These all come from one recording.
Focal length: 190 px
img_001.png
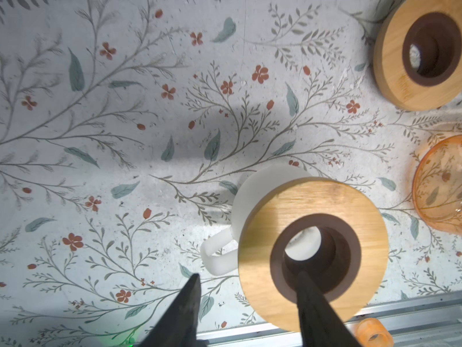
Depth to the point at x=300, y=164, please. 0.21 m
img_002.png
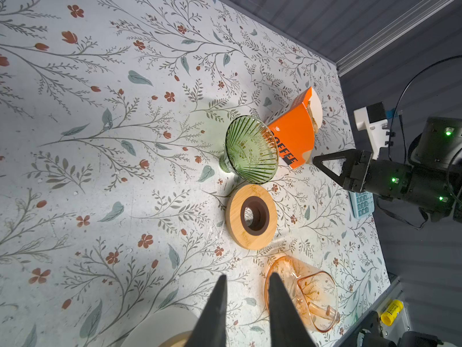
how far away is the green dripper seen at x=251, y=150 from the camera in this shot 0.33 m
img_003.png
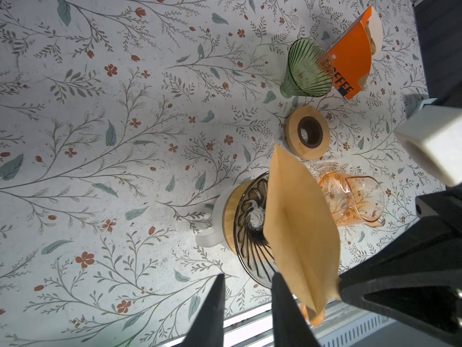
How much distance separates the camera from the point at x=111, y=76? 0.30 m
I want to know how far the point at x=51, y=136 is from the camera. 0.28 m
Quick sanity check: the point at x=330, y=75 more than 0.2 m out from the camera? yes
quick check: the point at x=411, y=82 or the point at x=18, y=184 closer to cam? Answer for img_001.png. the point at x=411, y=82
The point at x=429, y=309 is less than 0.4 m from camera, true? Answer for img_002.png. no
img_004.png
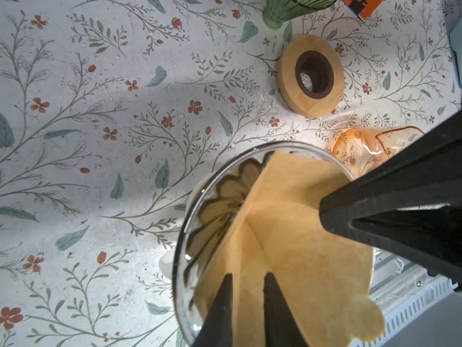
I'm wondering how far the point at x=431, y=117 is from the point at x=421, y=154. 0.41 m
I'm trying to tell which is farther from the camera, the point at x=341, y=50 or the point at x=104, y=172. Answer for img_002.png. the point at x=341, y=50
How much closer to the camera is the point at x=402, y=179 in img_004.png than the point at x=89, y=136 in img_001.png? 0.13 m
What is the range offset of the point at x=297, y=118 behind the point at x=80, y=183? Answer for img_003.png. 0.08 m
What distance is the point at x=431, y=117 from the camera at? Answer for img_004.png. 0.33 m
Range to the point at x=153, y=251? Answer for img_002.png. 0.26 m
